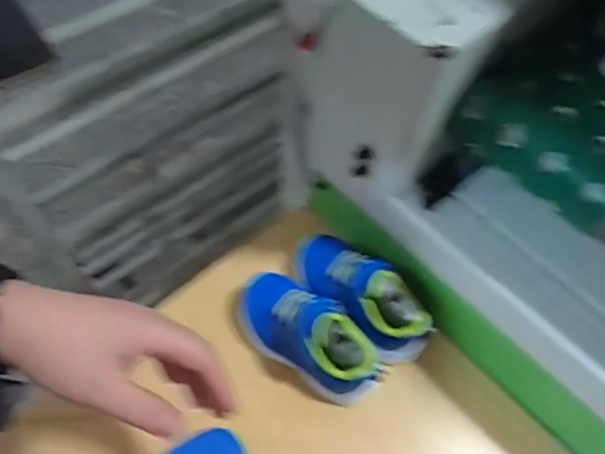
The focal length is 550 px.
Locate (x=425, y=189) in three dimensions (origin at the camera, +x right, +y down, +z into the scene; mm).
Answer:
(113, -35, 508)

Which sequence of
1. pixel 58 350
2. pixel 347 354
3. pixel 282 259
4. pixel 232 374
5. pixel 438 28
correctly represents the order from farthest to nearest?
1. pixel 282 259
2. pixel 232 374
3. pixel 347 354
4. pixel 438 28
5. pixel 58 350

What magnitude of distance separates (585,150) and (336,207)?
26.5 cm

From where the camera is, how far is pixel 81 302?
344mm

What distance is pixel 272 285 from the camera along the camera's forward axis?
1.782ft

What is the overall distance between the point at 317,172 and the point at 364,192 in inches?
2.89

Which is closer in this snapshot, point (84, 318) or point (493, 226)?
point (84, 318)

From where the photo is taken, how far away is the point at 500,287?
1.683ft

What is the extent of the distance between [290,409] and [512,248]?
256 mm

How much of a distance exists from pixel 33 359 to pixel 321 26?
305 millimetres

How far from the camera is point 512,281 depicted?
0.51 m

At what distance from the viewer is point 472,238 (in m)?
0.51

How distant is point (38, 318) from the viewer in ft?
1.07

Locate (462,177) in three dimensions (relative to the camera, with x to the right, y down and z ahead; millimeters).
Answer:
(145, -45, 505)

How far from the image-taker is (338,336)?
49.2cm

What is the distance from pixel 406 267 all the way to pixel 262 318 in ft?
0.50

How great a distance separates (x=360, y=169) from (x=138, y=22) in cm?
35.3

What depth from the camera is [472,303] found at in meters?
0.52

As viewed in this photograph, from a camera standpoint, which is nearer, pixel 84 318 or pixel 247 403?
pixel 84 318

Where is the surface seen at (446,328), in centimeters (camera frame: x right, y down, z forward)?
(13.9, 9.8, 53.6)

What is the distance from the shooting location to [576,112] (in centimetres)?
41.0

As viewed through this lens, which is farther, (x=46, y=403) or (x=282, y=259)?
(x=282, y=259)

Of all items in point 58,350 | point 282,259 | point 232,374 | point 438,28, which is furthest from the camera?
point 282,259
